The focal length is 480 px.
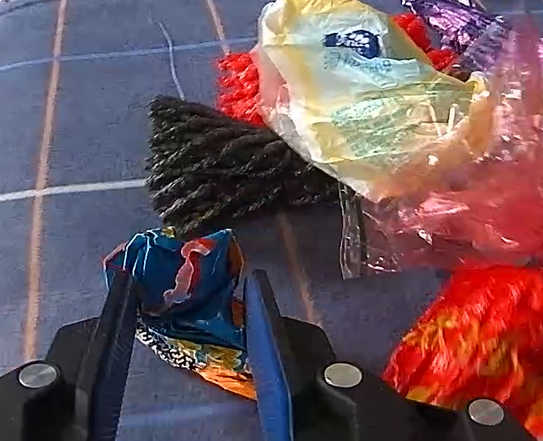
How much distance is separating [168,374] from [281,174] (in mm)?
75

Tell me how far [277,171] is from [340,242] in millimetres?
35

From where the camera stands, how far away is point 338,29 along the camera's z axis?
142mm

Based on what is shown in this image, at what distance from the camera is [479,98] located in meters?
0.129

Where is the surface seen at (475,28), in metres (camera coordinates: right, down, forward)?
(0.105, -0.091, 0.212)

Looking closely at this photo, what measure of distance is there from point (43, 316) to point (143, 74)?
13.2 centimetres

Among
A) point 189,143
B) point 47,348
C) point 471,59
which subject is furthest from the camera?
point 471,59

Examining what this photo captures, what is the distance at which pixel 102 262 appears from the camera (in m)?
0.157

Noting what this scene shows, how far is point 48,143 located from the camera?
189mm

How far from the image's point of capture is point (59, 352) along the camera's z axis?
83 mm

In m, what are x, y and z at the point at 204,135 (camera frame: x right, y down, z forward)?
(-0.022, -0.028, 0.159)

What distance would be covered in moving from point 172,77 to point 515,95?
161 millimetres

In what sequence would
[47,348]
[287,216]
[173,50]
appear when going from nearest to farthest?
[47,348], [287,216], [173,50]

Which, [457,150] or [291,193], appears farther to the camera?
[291,193]

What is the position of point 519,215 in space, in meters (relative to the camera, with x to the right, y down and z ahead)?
(0.070, 0.000, 0.123)

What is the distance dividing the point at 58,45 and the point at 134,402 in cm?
19.7

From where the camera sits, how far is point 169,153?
6.15 inches

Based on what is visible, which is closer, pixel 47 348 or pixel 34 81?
pixel 47 348

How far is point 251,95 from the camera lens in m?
0.186

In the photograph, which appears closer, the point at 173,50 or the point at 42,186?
the point at 42,186

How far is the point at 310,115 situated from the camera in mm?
150

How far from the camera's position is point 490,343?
11.6 cm

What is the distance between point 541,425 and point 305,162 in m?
0.113
